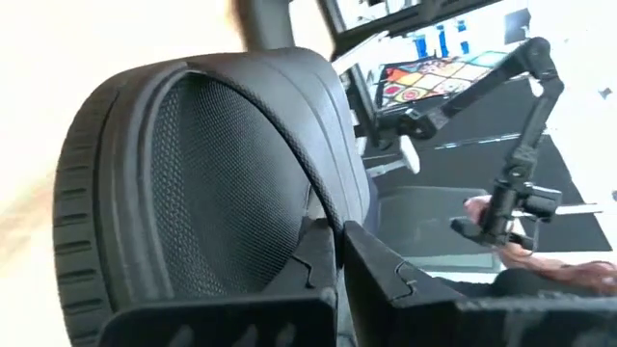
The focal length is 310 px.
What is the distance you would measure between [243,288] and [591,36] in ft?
13.482

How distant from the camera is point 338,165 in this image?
13.1 cm

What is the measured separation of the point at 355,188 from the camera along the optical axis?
14.7 centimetres

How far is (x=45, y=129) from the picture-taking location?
17.0cm

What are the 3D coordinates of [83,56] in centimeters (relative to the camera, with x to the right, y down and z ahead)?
(-14.4, -7.6, 19.5)

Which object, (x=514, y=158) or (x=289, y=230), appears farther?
(x=514, y=158)

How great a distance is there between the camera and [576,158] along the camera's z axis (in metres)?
2.574

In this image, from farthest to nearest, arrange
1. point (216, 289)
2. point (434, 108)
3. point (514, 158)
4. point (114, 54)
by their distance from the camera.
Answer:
point (434, 108), point (514, 158), point (114, 54), point (216, 289)

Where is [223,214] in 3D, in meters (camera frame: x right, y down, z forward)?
(-0.037, 0.016, 0.133)

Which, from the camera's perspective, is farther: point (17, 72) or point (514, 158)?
point (514, 158)

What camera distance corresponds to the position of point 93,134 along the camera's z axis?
0.087 meters

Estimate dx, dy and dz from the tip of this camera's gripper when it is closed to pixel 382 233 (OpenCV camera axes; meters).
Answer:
(0.392, 0.303, 1.652)

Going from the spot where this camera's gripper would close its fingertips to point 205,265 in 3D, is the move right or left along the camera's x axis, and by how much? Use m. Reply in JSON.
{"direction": "left", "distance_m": 0.051}

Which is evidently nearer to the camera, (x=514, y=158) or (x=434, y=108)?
(x=514, y=158)

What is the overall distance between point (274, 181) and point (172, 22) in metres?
0.197

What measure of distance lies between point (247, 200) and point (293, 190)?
0.031 m

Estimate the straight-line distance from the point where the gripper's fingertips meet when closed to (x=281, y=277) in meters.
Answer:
0.047

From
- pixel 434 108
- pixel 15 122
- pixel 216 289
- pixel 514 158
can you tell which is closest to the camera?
pixel 216 289

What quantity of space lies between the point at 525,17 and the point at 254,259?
4303 mm

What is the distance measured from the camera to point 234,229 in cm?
13.7

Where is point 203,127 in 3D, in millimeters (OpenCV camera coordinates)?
(-43, -20, 124)

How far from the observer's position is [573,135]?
2731 mm

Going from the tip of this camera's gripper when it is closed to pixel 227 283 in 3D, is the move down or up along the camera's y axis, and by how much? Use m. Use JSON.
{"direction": "down", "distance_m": 0.025}

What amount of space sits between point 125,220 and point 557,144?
11.294ft

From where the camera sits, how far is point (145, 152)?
0.290ft

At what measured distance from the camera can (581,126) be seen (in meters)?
2.770

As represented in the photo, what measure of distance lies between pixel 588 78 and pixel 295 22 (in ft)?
12.381
